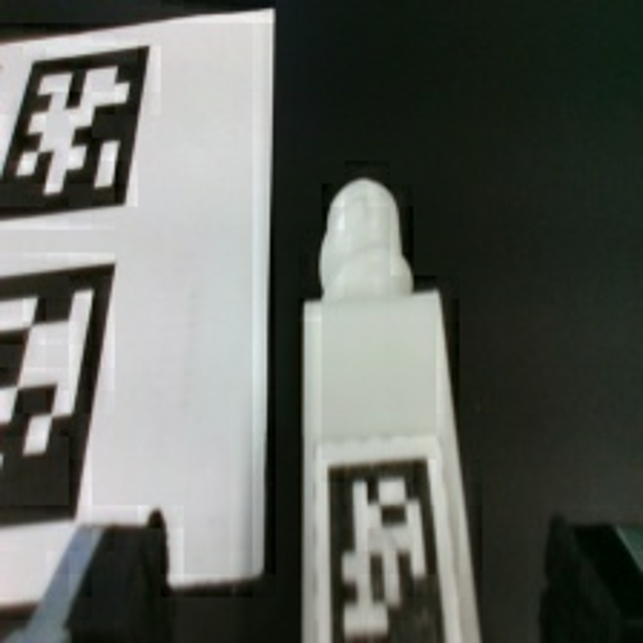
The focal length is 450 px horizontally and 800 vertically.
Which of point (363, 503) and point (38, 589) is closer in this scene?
point (363, 503)

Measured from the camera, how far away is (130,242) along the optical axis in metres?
0.150

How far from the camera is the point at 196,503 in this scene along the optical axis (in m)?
0.119

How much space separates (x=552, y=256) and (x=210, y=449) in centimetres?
10.6

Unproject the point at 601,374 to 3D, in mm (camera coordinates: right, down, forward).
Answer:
(76, 9, 125)

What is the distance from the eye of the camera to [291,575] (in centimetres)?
11.2

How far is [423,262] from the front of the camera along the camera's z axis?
0.141m

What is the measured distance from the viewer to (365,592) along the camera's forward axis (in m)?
0.081

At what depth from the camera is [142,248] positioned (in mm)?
149

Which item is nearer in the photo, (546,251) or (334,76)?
(546,251)

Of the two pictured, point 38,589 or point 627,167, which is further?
point 627,167

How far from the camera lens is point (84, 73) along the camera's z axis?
0.591 ft

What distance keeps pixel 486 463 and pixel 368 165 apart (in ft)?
0.226

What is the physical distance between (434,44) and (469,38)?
0.013 meters

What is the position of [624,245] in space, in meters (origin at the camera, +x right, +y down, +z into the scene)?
(0.091, -0.012, 0.139)

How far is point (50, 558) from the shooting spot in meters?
0.116

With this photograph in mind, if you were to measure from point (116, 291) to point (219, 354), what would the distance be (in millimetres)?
38

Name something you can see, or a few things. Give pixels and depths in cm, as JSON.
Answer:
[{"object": "leg block", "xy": [374, 432], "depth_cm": 9.2}, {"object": "black table", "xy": [532, 259], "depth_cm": 13.9}]
